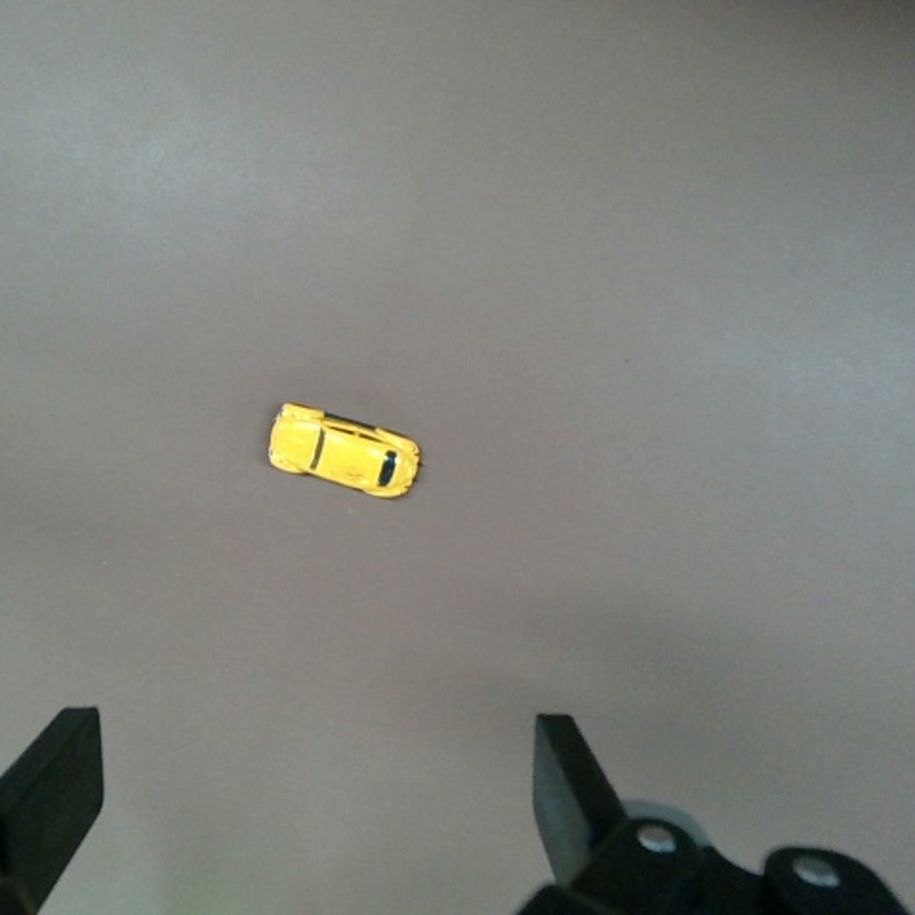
The yellow beetle car, left or right of the fingertips, and how much (centimeters)? -> 2.3 centimetres left
If we only count the gripper's forward direction, how far is the yellow beetle car from the fingertips (centimeters)? -> approximately 35.7 centimetres
